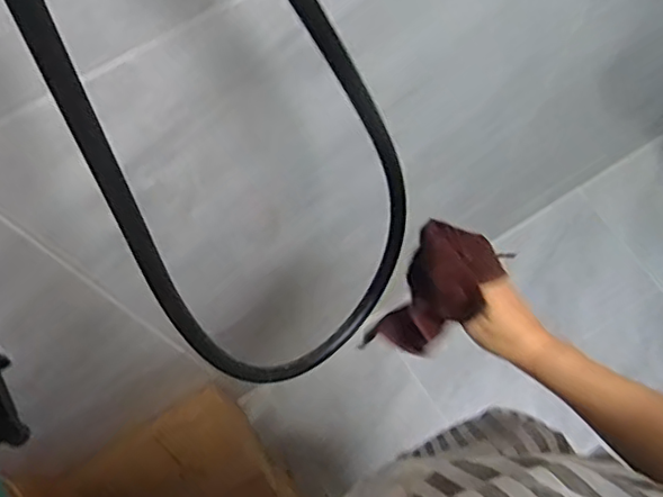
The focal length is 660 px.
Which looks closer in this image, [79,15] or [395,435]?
[79,15]

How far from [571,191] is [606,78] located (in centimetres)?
28.1

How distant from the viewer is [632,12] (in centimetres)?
133.3

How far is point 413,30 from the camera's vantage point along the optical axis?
859 mm

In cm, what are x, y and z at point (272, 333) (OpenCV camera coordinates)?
(-10.1, 14.6, 113.5)

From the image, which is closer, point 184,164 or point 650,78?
point 184,164

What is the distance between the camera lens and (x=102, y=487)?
1.123m

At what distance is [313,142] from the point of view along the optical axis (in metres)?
0.647

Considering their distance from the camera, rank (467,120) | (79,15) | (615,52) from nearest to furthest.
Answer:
(79,15) → (467,120) → (615,52)

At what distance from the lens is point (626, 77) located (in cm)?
145.4

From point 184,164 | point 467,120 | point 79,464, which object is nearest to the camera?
point 184,164

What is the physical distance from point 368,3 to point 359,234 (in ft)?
1.235

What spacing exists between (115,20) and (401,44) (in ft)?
1.857

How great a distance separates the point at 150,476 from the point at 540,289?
36.81 inches

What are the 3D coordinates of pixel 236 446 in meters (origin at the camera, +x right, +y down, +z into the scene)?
(-0.170, 0.358, 1.187)

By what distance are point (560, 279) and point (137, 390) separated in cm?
98.5

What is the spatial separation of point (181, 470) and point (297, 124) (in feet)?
2.617

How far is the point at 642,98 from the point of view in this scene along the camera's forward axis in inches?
58.64

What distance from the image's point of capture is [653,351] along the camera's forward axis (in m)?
1.483

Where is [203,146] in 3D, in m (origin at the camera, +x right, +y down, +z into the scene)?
(-0.106, -0.084, 0.543)

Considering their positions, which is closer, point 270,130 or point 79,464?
point 270,130

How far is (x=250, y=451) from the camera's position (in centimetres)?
119.6

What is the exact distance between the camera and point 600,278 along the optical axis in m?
1.541
